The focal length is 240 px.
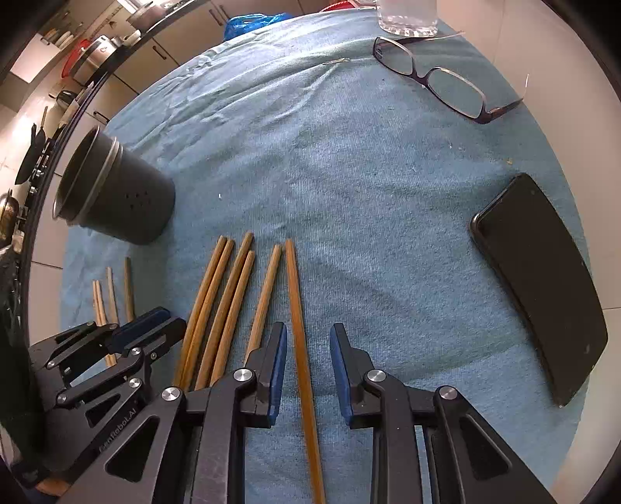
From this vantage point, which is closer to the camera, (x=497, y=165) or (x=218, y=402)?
(x=218, y=402)

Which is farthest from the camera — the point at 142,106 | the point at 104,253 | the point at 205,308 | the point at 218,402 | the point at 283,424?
the point at 142,106

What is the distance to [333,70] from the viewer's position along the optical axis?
0.171 metres

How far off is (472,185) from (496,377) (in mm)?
124

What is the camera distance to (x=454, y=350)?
4.40 inches

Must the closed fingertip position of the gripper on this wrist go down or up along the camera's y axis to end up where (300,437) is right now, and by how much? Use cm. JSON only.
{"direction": "down", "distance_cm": 7.3}

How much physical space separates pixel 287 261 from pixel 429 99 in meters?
0.177

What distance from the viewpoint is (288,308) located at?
0.470ft

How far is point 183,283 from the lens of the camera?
0.170m

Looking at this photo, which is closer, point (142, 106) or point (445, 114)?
point (445, 114)

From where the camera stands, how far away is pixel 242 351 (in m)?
0.146

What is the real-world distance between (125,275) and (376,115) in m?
0.268

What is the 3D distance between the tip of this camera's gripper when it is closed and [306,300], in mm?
21

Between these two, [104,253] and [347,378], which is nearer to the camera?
[347,378]

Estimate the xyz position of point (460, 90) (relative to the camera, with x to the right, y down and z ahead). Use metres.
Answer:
(0.135, -0.155, 0.131)

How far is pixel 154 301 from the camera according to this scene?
0.578 ft

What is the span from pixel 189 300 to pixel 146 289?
2.33 inches

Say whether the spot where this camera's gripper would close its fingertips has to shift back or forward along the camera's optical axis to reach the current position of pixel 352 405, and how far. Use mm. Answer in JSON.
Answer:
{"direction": "back", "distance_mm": 63}

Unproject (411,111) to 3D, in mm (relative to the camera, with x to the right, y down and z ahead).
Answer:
(82, -123, 144)

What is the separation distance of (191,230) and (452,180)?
19.7 cm

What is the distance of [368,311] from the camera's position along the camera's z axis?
130 mm

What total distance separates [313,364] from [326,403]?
0.026 m

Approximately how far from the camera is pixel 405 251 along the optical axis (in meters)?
0.130

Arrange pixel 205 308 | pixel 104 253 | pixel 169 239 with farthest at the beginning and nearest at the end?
1. pixel 104 253
2. pixel 169 239
3. pixel 205 308

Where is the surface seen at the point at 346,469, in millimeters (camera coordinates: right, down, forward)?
(26, 131, 112)

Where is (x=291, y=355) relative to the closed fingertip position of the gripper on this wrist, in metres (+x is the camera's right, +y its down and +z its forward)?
(-0.010, 0.017, 0.009)

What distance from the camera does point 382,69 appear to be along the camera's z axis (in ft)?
0.519
